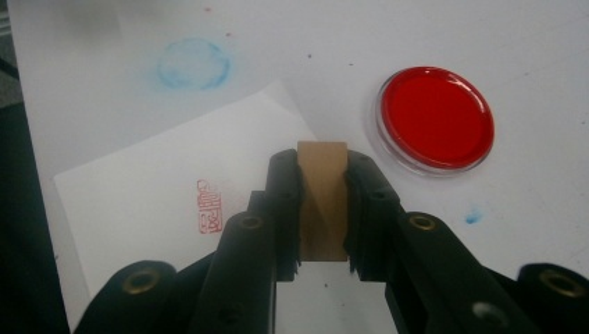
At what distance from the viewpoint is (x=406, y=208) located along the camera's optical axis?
186 millimetres

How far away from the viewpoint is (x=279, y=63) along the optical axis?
0.22m

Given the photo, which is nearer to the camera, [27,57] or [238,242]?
[238,242]

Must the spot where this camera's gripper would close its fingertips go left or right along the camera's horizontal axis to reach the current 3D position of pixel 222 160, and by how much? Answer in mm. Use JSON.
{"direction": "left", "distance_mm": 52}

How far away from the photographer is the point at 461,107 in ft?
0.67

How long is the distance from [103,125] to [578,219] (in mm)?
309

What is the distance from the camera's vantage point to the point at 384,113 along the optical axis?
195 mm

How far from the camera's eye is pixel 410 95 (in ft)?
0.66

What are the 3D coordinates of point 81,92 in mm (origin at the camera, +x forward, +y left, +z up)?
(193, 137, 48)

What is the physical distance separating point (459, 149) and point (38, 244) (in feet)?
0.81

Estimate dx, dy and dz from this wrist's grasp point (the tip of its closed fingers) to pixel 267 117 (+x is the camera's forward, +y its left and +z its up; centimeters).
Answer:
(8.7, 2.6, 3.9)

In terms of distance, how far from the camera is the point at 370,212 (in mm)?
77

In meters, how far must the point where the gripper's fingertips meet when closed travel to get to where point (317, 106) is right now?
0.11

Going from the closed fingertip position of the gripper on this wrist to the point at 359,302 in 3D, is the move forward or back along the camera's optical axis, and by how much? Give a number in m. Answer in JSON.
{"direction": "forward", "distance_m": 0.050}

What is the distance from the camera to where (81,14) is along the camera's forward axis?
0.707ft

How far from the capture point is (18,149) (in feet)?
0.58

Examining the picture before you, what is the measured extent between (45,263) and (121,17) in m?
0.17

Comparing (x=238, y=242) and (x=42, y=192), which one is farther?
(x=42, y=192)

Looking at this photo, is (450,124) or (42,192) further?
(450,124)

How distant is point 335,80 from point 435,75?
69mm

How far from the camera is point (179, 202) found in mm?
173

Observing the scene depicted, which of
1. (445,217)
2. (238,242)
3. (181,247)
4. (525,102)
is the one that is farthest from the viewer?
(525,102)

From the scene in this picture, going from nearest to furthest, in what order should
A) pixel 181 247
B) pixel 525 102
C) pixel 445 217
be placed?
pixel 181 247 → pixel 445 217 → pixel 525 102

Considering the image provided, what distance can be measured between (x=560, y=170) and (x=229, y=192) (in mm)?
225

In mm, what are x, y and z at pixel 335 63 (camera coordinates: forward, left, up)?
(222, -31, 76)

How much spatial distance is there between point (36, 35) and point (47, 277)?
0.16 m

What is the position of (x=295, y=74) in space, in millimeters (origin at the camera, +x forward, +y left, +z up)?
(215, -1, 65)
